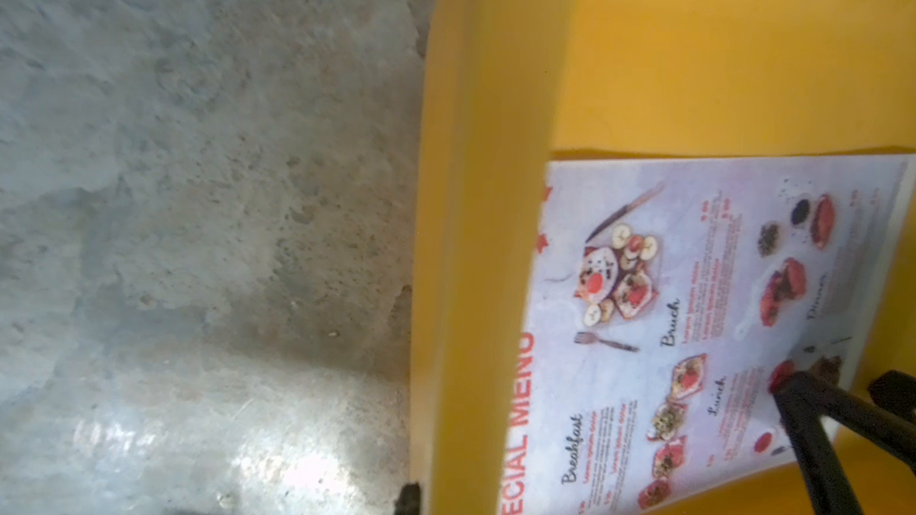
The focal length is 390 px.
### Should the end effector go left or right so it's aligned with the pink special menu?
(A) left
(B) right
B

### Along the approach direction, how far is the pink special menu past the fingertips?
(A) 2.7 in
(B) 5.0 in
A

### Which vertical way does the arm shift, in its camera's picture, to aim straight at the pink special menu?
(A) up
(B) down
A

